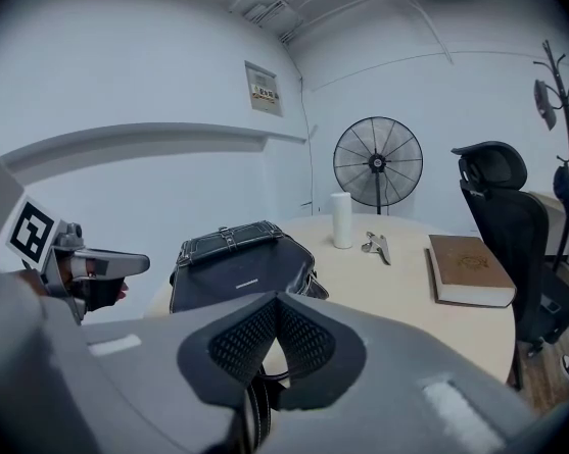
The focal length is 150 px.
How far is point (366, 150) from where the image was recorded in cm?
114.7

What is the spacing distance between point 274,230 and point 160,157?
3.051 feet

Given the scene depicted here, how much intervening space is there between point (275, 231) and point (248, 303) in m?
0.29

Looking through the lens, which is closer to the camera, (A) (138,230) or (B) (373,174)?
(A) (138,230)

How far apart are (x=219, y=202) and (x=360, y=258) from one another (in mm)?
1017

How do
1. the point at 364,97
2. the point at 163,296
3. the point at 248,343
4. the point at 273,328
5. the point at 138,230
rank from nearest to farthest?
the point at 248,343 < the point at 273,328 < the point at 163,296 < the point at 138,230 < the point at 364,97

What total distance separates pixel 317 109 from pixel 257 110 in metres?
0.79

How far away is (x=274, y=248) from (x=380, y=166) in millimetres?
1280

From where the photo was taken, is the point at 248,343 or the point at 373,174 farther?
the point at 373,174

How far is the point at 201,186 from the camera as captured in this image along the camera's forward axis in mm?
972

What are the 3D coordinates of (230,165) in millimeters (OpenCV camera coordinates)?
(-426, -484, 1121)

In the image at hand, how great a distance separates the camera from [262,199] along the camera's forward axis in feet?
4.56

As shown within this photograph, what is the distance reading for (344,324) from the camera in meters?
0.07

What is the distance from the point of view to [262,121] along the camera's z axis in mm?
1146

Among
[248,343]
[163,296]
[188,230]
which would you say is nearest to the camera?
[248,343]

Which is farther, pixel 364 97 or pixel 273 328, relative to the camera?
pixel 364 97

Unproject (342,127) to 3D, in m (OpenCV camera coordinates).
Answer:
(0.615, -1.032, 1.378)

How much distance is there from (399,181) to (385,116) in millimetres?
647

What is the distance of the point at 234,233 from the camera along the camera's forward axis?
355 millimetres

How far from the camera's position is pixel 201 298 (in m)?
0.20

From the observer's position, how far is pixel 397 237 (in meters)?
0.46

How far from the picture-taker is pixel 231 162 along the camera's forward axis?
3.696 ft

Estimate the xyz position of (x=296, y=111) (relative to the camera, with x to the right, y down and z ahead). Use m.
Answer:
(0.149, -1.289, 1.473)
